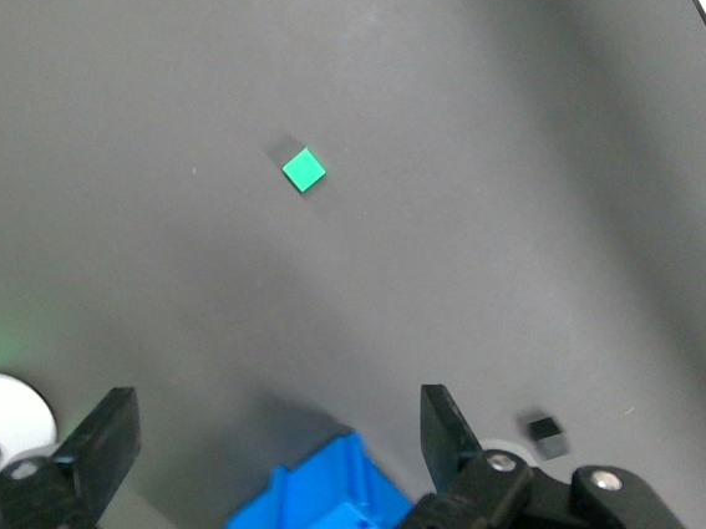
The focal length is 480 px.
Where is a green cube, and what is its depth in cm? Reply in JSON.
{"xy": [303, 171], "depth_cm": 54.5}
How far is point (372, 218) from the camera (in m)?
0.587
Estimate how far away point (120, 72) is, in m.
0.551
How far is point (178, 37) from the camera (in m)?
0.540
